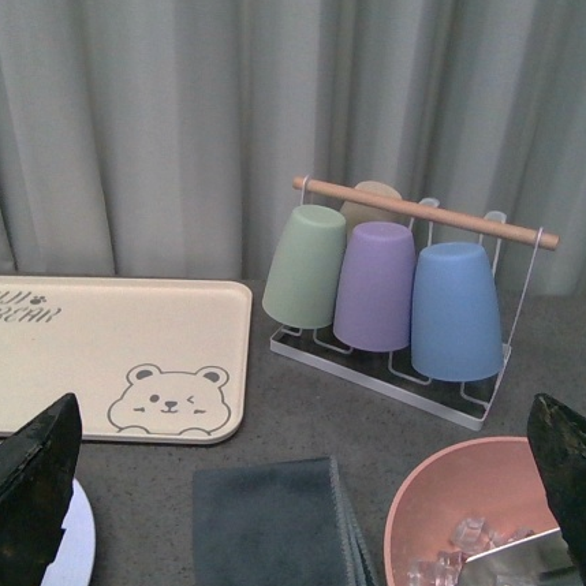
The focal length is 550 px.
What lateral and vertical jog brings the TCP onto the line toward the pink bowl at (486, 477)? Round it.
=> right: 0.15m, down: 0.23m
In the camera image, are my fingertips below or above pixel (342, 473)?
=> above
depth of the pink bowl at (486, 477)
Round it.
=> 0.37m
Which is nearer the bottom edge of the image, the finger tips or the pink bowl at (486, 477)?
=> the pink bowl at (486, 477)
